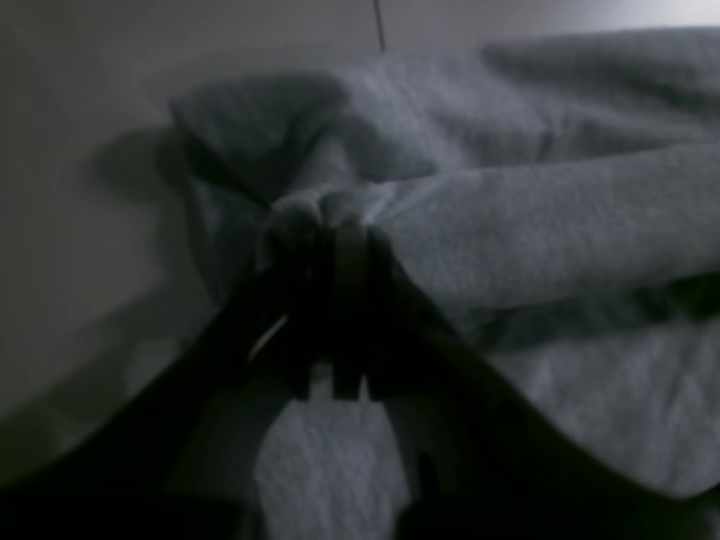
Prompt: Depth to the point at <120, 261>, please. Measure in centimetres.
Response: 12.3 centimetres

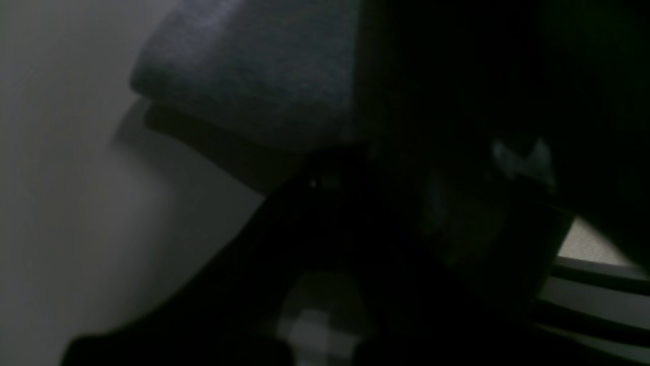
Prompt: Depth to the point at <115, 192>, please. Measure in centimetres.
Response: 9.0 centimetres

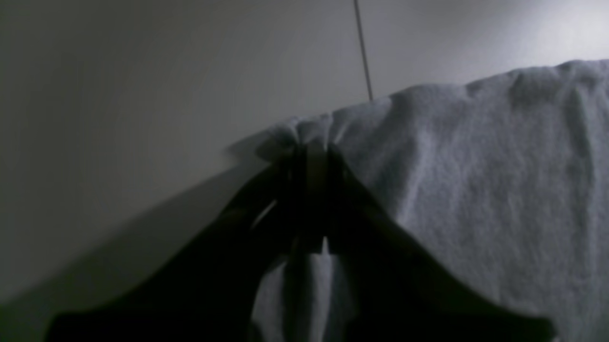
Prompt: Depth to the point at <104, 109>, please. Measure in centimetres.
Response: 9.8 centimetres

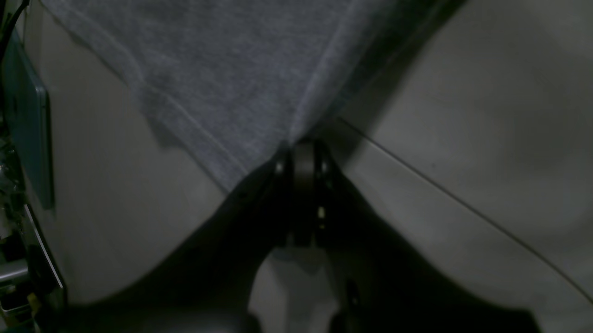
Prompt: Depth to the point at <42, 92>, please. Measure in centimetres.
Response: 27.6 centimetres

